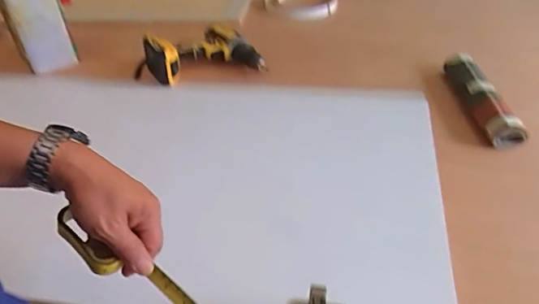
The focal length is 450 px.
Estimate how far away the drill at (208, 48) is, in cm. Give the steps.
Opposite edges: (135, 77), (263, 57)
Physical span ≈ 27.7 cm
Apparent span = √((263 − 135)² + (77 − 57)²) = 130 px
Depth = focal length × physical span / apparent span = 450 × 27.7 / 130 = 95.9 cm
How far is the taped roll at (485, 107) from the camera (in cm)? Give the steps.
Opposite edges: (448, 57), (516, 145)
Physical span ≈ 19.7 cm
Apparent span = √((516 − 448)² + (145 − 57)²) = 111 px
Depth = focal length × physical span / apparent span = 450 × 19.7 / 111 = 79.9 cm
